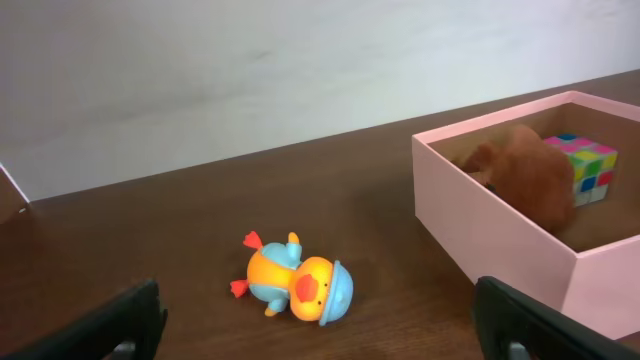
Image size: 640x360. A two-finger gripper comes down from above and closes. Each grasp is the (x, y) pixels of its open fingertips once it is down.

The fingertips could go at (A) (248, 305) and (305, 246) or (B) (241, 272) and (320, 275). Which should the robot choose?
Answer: A

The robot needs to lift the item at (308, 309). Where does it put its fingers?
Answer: [[271, 324], [334, 258]]

